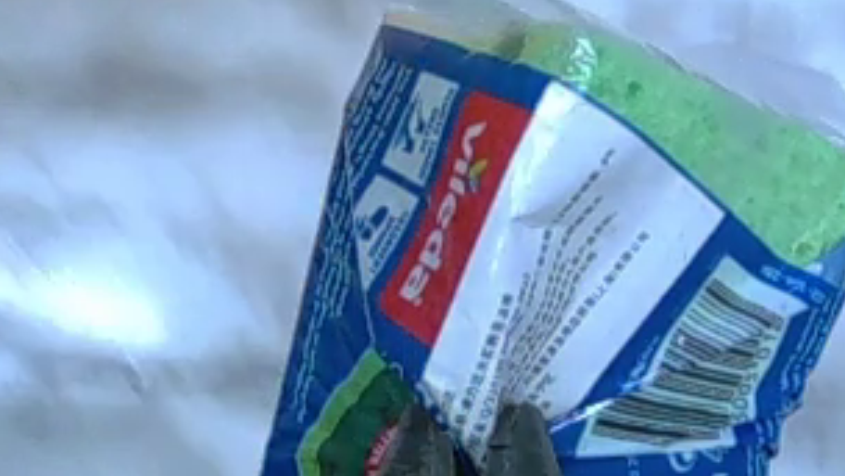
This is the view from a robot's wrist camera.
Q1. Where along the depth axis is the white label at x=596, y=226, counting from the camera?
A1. about 140 mm

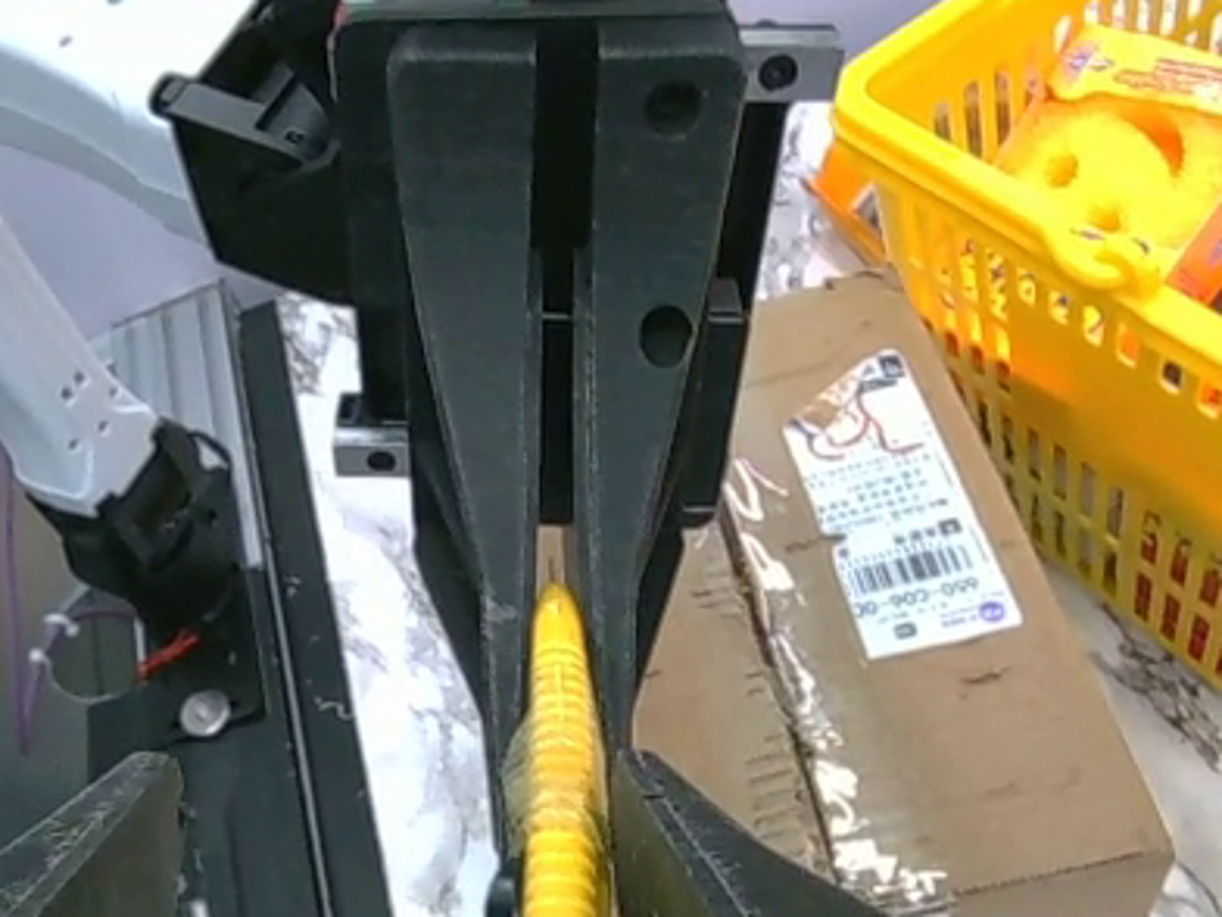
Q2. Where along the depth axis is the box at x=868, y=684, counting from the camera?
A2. about 396 mm

